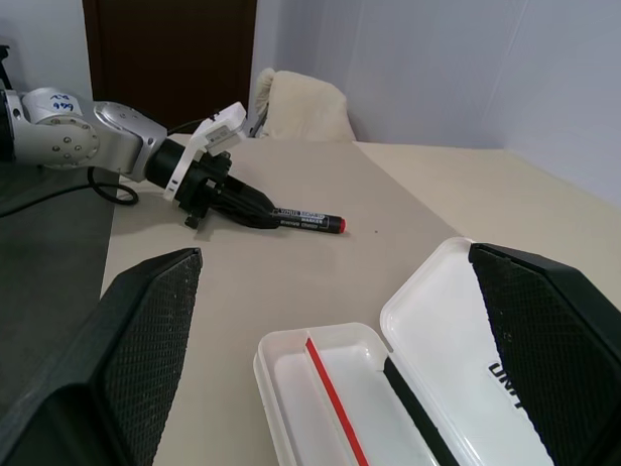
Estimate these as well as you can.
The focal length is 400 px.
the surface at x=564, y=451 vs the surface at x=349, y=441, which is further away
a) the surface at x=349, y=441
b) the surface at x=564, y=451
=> a)
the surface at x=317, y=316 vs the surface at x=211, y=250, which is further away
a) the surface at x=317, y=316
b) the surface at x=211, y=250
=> b)
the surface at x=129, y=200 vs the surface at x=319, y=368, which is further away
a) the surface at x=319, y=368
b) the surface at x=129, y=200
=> b)
